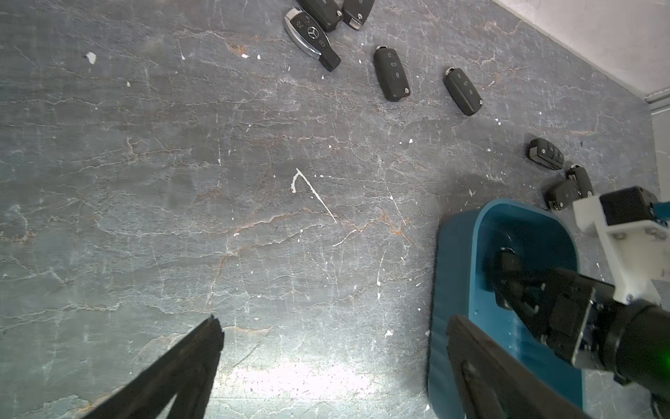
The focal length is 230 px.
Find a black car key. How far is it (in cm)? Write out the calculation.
Location: (392, 77)
Endpoints: (380, 46), (400, 98)
Apparent span = sqrt((400 - 380)^2 + (98 - 46)^2) = 56 px
Real span: about 6.9 cm
Depth = focal length * real span / apparent span = 230 * 6.9 / 56 = 28.3 cm
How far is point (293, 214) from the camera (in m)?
0.24
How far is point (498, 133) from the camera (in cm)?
36.0
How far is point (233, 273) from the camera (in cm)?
22.0
